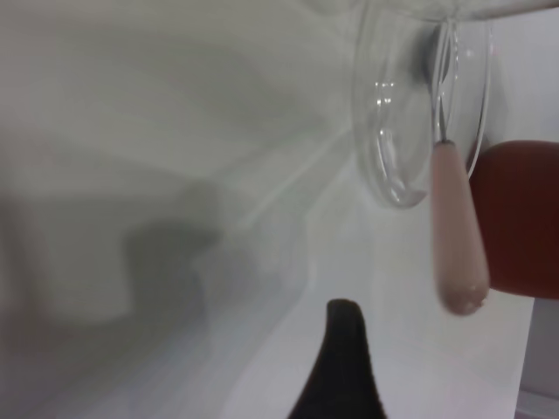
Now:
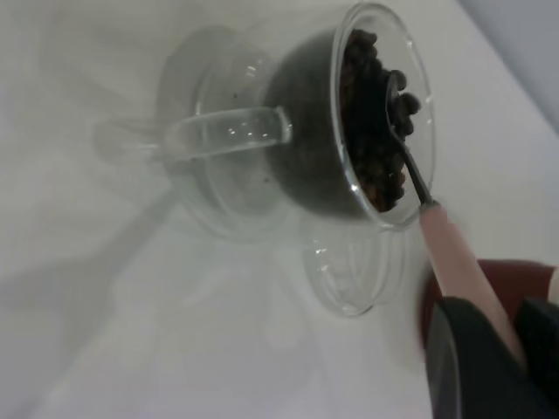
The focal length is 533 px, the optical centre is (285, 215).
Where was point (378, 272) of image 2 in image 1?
[430, 135]
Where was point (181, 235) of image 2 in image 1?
out of view
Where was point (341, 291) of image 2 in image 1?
[393, 148]
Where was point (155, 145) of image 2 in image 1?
out of view
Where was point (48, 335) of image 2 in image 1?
out of view
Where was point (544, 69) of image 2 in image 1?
out of view
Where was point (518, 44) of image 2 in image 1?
out of view
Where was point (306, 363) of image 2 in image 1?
[343, 240]
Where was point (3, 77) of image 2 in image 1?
out of view
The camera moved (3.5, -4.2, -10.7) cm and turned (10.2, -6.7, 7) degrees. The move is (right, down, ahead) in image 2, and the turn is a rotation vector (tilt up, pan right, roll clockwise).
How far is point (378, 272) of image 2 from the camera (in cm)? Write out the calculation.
Match in image 1: (430, 135)
Lens distortion: small
Corrected for the turn = (430, 135) rotated by (-10.2, 6.7, -7) degrees = (491, 208)
Parallax in x = 491 - 378 = 113 px
Pixels from centre = 491 - 285 = 206 px
Depth = (focal length * move right - pixels from centre * move ahead) / parallax = (533 * 3.5 - 206 * (-10.7)) / 113 = (1865.5 - (-2204.2)) / 113 = 4069.7 / 113 = 36.0 cm
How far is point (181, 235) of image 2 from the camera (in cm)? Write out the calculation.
Match in image 1: out of view, so can't triangulate
Depth ~ 23.1 cm
